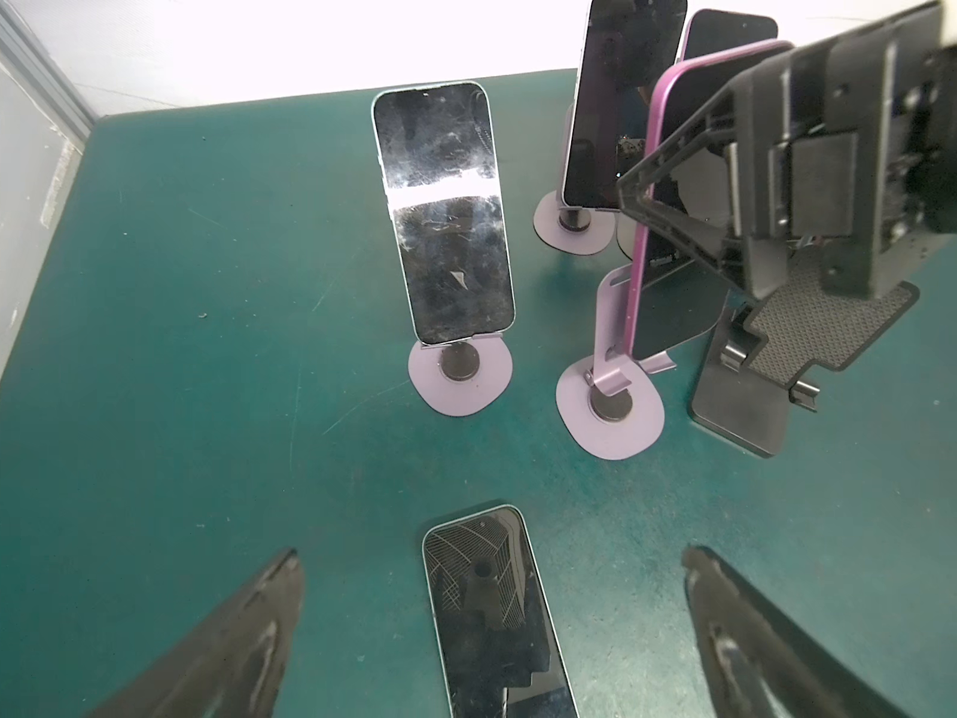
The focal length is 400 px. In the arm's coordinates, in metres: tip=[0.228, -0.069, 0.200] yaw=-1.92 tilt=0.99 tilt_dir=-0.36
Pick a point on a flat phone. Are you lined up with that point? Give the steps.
Flat phone: at (496, 621)
Spot straight below the gripper: (482, 585)
Offset right in the picture ≈ 0.008 m
Offset up in the picture ≈ -0.018 m
Picture right, in the arm's axes = (cos(yaw), sin(yaw)) = (cos(-1.92), sin(-1.92)) = (-0.342, -0.940)
Picture up, in the arm's axes = (-sin(yaw), cos(yaw)) = (0.940, -0.342)
Move = offset right · picture right + offset up · picture up = 0.008 · (-0.342, -0.940) + (-0.018) · (0.940, -0.342) = (-0.020, -0.001) m
New position = tip + move = (0.228, -0.069) + (-0.020, -0.001) = (0.208, -0.070) m
Distance to move = √((-0.020)² + (-0.001)²) = 0.02002 m
Lined up (within 0.02 m)? 0.02002 ≥ 0.02, so no
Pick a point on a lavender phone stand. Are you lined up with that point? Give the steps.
Lavender phone stand: at (608, 410)
Spot straight below the gripper: (482, 585)
Offset right in the picture ≈ 0.100 m
Offset up in the picture ≈ 0.113 m
Picture right, in the arm's axes = (cos(yaw), sin(yaw)) = (cos(-1.92), sin(-1.92)) = (-0.342, -0.940)
Picture up, in the arm's axes = (-sin(yaw), cos(yaw)) = (0.940, -0.342)
Move = offset right · picture right + offset up · picture up = 0.100 · (-0.342, -0.940) + 0.113 · (0.940, -0.342) = (0.072, -0.133) m
New position = tip + move = (0.228, -0.069) + (0.072, -0.133) = (0.300, -0.202) m
Distance to move = √(0.072² + (-0.133)²) = 0.151 m
Lined up (within 0.02 m)? 0.151 ≥ 0.02, so no
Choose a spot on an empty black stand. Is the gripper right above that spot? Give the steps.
Empty black stand: at (794, 348)
Spot straight below the gripper: (482, 585)
Offset right in the picture ≈ 0.218 m
Offset up in the picture ≈ 0.132 m
Picture right, in the arm's axes = (cos(yaw), sin(yaw)) = (cos(-1.92), sin(-1.92)) = (-0.342, -0.940)
Picture up, in the arm's axes = (-sin(yaw), cos(yaw)) = (0.940, -0.342)
Move = offset right · picture right + offset up · picture up = 0.218 · (-0.342, -0.940) + 0.132 · (0.940, -0.342) = (0.050, -0.250) m
New position = tip + move = (0.228, -0.069) + (0.050, -0.250) = (0.278, -0.319) m
Distance to move = √(0.050² + (-0.250)²) = 0.255 m
Lined up (within 0.02 m)? 0.255 ≥ 0.02, so no
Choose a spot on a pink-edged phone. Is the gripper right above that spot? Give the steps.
Pink-edged phone: at (641, 261)
Spot straight below the gripper: (482, 585)
Offset right in the picture ≈ 0.083 m
Offset up in the picture ≈ 0.139 m
Picture right, in the arm's axes = (cos(yaw), sin(yaw)) = (cos(-1.92), sin(-1.92)) = (-0.342, -0.940)
Picture up, in the arm's axes = (-sin(yaw), cos(yaw)) = (0.940, -0.342)
Move = offset right · picture right + offset up · picture up = 0.083 · (-0.342, -0.940) + 0.139 · (0.940, -0.342) = (0.102, -0.126) m
New position = tip + move = (0.228, -0.069) + (0.102, -0.126) = (0.330, -0.195) m
Distance to move = √(0.102² + (-0.126)²) = 0.162 m
Lined up (within 0.02 m)? 0.162 ≥ 0.02, so no
